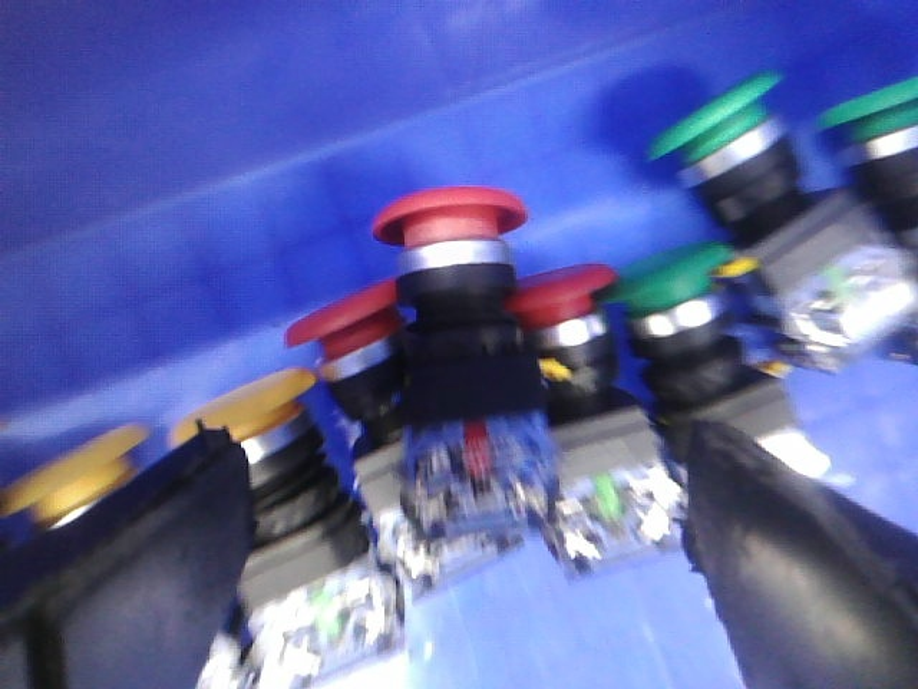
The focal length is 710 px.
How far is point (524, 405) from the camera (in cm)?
14.9
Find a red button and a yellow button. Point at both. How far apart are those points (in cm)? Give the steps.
Red button: at (448, 214), depth ≈ 15.7 cm
Yellow button: at (256, 408), depth ≈ 16.7 cm
Gap in the image plane ≈ 6.3 cm
Depth gap = 16.7 - 15.7 = 1.0 cm
Straight-line distance = √(gap in the image plane² + depth gap²) = √(6.3² + 1.0²) = 6.4 cm
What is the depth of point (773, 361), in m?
0.19
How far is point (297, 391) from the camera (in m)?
0.17
